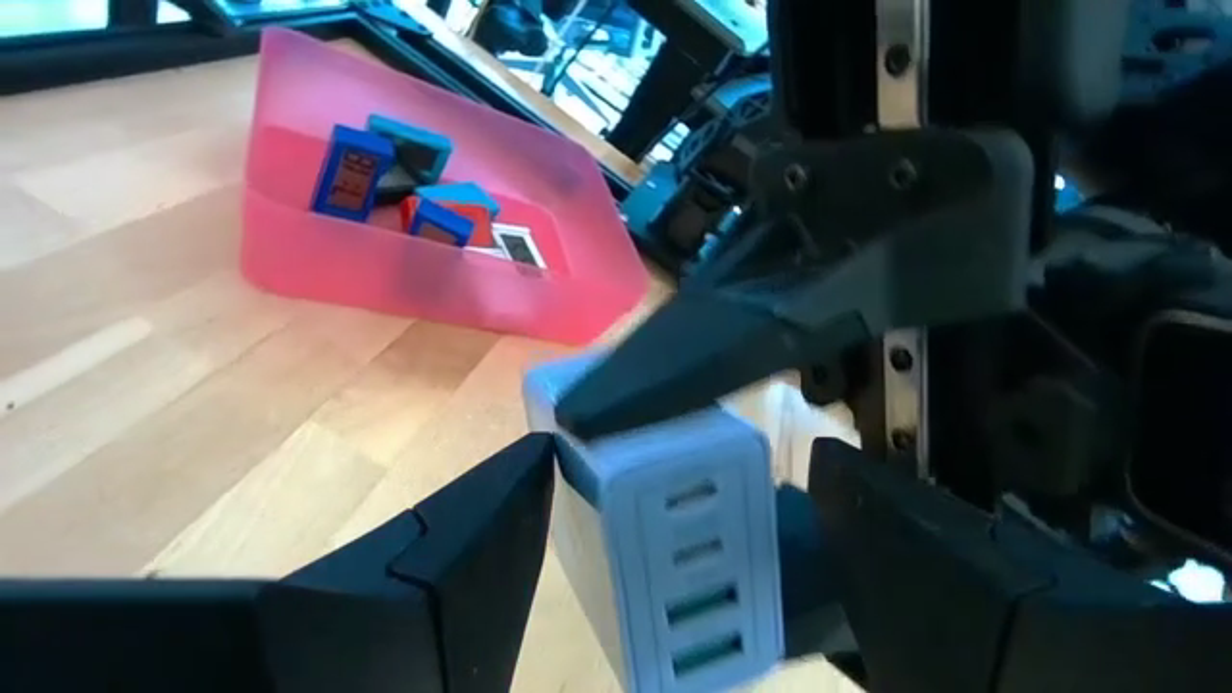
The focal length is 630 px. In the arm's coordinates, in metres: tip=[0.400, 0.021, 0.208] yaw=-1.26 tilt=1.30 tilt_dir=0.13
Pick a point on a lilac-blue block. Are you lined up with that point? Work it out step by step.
Lilac-blue block: pixel (674, 520)
Where the gripper would land if it went straight down: (679, 461)
Gap right in the picture: about -0.006 m
Gap up in the picture: about -0.018 m
Picture right, in the arm's axes = (cos(yaw), sin(yaw)) = (cos(-1.26), sin(-1.26)) = (0.306, -0.952)
Picture up, in the arm's axes = (-sin(yaw), cos(yaw)) = (0.952, 0.306)
Move = gap right * picture right + gap up * picture up = -0.006 * (0.306, -0.952) + (-0.018) * (0.952, 0.306) = (-0.019, 0.000) m
New position = tip + move = (0.400, 0.021) + (-0.019, 0.000) = (0.381, 0.021) m
Distance to move = sqrt((-0.019)^2 + 0.000^2) = 0.019 m
Lined up (within 0.02 m)? 0.019 < 0.02, so yes
